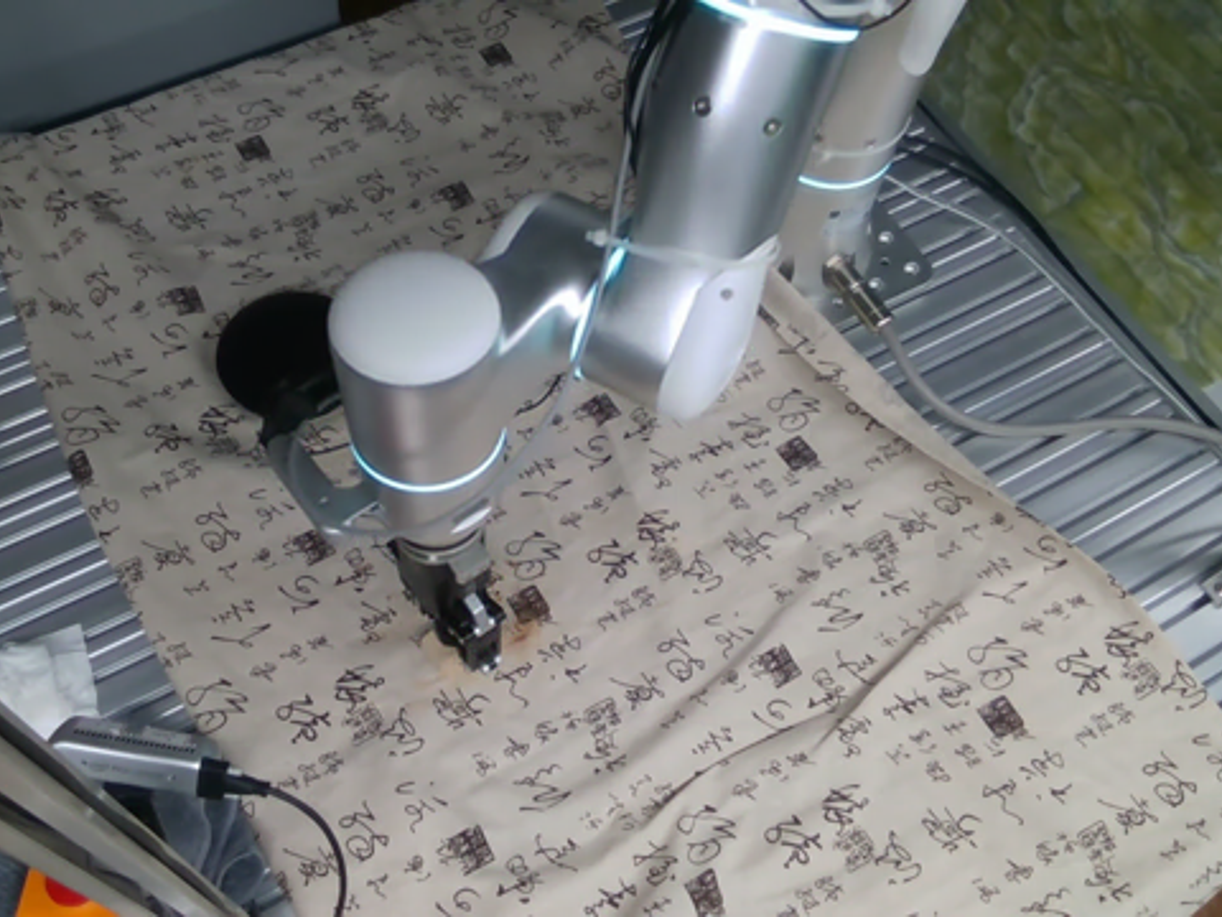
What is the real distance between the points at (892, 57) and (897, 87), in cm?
3.9
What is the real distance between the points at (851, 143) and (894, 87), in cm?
6.7
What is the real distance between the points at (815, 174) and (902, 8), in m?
0.198
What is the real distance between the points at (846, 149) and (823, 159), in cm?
2.3
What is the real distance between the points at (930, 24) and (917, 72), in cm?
7.7
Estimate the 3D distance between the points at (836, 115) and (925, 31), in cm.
11.5
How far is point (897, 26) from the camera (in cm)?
91.0
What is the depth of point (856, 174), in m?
1.067
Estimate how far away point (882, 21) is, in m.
0.914
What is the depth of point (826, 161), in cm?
105.4
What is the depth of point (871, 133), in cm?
102.1
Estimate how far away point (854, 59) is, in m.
0.959
